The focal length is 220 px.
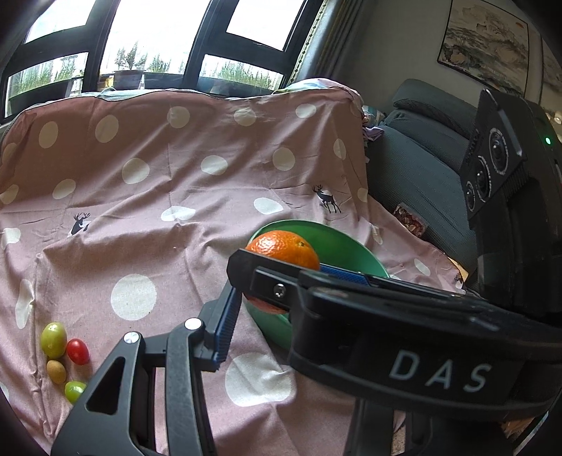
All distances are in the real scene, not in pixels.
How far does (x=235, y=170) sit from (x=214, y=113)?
0.20 meters

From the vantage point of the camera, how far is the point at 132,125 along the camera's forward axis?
0.40 metres

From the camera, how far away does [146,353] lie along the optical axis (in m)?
0.06

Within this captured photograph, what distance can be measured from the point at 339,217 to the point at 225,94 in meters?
1.15

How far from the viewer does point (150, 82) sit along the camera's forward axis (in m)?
0.83

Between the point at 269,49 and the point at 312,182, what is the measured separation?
108.1 centimetres

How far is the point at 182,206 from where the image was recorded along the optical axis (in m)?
0.39

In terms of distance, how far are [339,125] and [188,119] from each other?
1.506 ft

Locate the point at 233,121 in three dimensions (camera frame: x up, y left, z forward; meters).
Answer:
(0.312, 0.139, 0.557)

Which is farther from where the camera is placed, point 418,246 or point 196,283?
point 418,246

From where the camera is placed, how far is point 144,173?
1.300 ft

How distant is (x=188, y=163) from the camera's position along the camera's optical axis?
467mm

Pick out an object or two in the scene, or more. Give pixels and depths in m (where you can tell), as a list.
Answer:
- green bowl (351, 242): 0.334 m
- loose small fruits (53, 339)
- spotted cloth (176, 210): 0.375 m

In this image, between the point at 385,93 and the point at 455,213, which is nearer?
the point at 455,213

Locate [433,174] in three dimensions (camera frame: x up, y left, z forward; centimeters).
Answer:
(21.0, -57.7, 65.1)

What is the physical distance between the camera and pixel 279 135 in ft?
1.97

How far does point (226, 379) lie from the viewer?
182mm

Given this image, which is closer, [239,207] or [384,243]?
[239,207]
